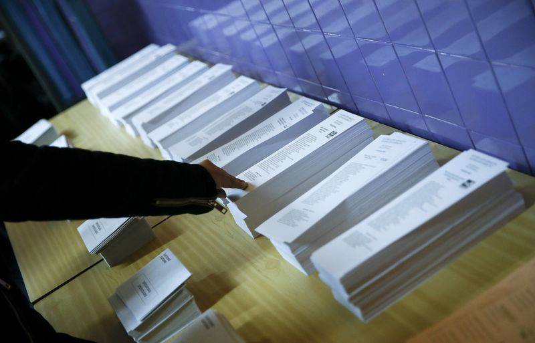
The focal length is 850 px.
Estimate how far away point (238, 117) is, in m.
1.45
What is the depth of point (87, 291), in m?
1.32
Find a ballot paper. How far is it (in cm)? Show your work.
Pixel: (418, 232)
Edge pixels: (334, 290), (506, 174)
Size in pixels = sqrt((506 - 334)^2 + (290 - 174)^2) = 207 px
True size ≈ 25.0 cm
Depth = focal length * true size / size in pixels = 850 * 25.0 / 207 = 102.7 cm
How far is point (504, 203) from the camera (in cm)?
103.9
